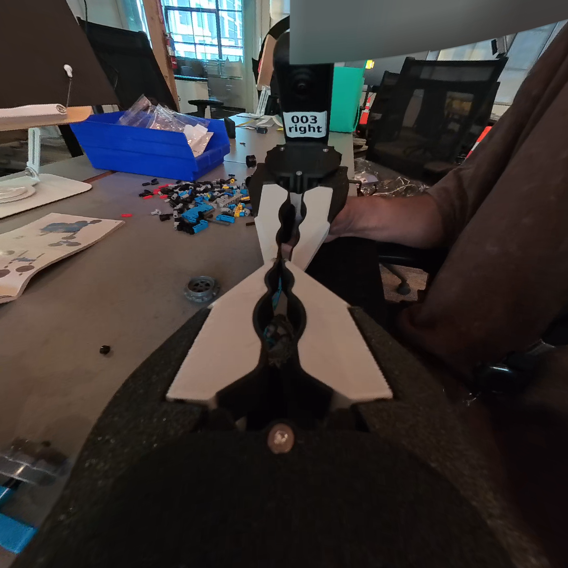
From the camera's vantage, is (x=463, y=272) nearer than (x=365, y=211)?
Yes

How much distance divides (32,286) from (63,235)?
0.377ft

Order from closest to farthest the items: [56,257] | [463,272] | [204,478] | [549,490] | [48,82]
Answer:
[204,478]
[549,490]
[463,272]
[56,257]
[48,82]

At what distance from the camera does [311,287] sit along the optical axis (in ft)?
0.35

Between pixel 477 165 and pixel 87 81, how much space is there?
65.9cm

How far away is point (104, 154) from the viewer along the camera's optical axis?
55.4 centimetres

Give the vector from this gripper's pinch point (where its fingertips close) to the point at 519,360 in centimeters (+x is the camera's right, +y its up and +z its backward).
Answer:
(18.7, -7.5, -3.7)

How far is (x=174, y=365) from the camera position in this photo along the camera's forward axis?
0.07 meters

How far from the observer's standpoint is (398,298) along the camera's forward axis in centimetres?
132.1

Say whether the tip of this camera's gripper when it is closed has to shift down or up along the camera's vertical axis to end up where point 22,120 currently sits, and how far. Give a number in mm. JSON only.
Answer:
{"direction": "up", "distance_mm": 231}

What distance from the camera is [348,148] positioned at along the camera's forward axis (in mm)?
981

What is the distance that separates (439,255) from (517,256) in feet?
0.51

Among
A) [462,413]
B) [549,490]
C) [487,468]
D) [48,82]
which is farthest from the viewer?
[48,82]

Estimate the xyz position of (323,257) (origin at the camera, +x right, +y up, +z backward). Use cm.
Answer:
(5.3, 3.6, -32.4)

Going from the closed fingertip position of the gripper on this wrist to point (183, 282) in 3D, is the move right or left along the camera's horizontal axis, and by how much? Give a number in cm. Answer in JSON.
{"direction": "left", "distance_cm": 12.5}

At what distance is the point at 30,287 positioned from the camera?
0.27m

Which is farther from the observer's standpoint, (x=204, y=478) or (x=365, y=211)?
(x=365, y=211)

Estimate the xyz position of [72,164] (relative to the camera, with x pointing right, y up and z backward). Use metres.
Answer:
(-0.531, 0.299, -0.597)

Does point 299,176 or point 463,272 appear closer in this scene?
point 299,176

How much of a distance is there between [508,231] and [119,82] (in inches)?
71.08

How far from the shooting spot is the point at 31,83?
370 mm

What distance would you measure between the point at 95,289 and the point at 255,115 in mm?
1675

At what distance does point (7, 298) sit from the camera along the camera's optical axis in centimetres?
24.8

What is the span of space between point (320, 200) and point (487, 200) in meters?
0.19

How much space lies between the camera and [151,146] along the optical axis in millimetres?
518

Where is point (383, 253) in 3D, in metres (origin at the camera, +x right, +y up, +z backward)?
(0.159, 0.048, -0.381)

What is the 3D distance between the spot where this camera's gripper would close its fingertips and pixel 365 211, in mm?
207
